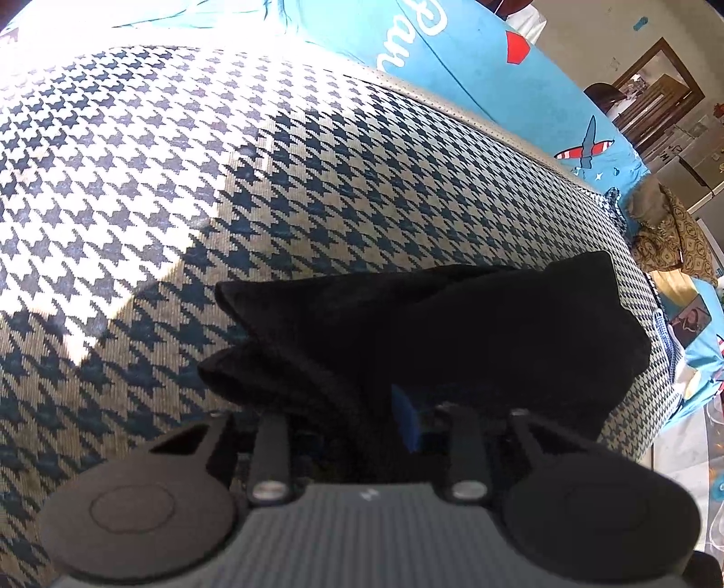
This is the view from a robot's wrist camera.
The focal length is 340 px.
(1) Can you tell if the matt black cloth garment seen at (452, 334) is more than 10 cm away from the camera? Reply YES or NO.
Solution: YES.
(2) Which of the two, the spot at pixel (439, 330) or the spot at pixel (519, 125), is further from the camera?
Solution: The spot at pixel (519, 125).
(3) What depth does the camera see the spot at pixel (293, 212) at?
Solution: Approx. 20.2 cm.
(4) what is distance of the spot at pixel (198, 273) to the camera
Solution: Approx. 15.8 cm.
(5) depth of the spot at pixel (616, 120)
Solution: Approx. 295.5 cm.
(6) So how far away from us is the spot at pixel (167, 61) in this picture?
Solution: Approx. 19.8 cm.
